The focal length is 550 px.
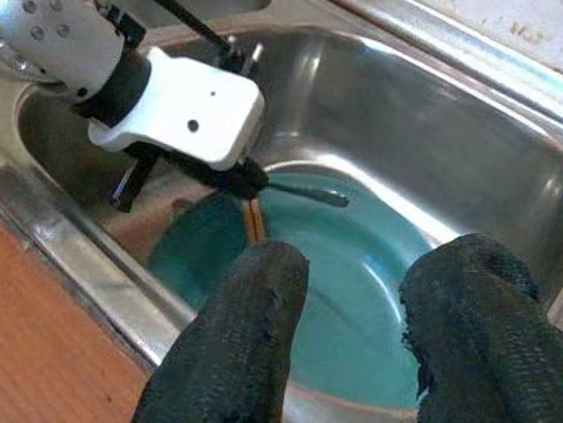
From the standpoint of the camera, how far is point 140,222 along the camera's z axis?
46.8 centimetres

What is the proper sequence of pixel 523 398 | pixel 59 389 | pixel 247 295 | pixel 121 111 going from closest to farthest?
pixel 523 398 < pixel 247 295 < pixel 59 389 < pixel 121 111

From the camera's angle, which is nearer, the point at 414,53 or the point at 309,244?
the point at 309,244

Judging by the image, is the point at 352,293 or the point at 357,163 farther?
the point at 357,163

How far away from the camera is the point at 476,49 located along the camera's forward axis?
1.782 ft

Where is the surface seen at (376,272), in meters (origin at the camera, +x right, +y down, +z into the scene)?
(0.077, 0.050, 0.435)

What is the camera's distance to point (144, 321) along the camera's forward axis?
23.3cm

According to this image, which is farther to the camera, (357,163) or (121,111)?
(357,163)

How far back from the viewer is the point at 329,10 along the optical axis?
23.13 inches

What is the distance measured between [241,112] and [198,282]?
0.574 ft

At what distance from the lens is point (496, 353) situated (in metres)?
0.07

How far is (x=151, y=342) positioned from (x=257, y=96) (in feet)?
0.42

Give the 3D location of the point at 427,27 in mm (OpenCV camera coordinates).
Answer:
(157, -196, 569)

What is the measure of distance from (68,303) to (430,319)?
0.19 m

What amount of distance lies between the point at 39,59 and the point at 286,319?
23.2 cm

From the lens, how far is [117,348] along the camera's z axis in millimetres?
226

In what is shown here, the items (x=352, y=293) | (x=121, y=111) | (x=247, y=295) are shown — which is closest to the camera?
(x=247, y=295)

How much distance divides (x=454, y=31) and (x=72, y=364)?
0.50 meters

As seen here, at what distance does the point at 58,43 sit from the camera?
0.27 meters

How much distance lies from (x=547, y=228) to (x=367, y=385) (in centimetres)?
20.3

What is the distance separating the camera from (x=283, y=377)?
0.236 ft

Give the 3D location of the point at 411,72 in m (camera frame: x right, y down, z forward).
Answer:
(0.128, -0.137, 0.525)

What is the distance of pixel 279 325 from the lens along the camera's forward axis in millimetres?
78
